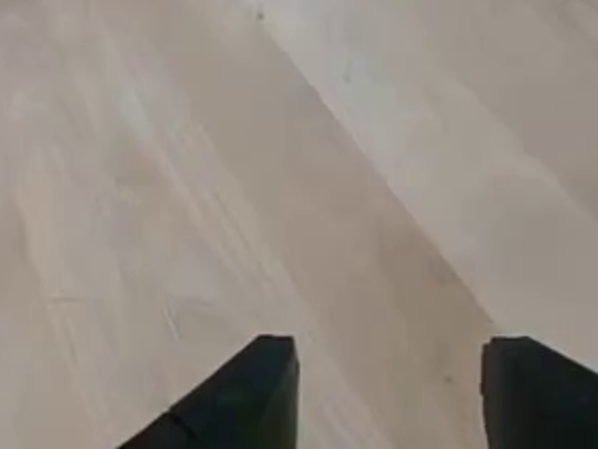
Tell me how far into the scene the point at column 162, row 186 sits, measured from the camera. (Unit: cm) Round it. 30 cm
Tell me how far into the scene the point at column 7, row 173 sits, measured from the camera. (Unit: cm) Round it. 34 cm
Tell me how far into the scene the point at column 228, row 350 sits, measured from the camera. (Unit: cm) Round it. 25 cm
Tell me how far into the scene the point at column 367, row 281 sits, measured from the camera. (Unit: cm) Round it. 24 cm
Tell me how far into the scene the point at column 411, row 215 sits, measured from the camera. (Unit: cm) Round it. 25 cm
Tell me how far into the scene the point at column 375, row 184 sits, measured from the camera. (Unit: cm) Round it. 26 cm
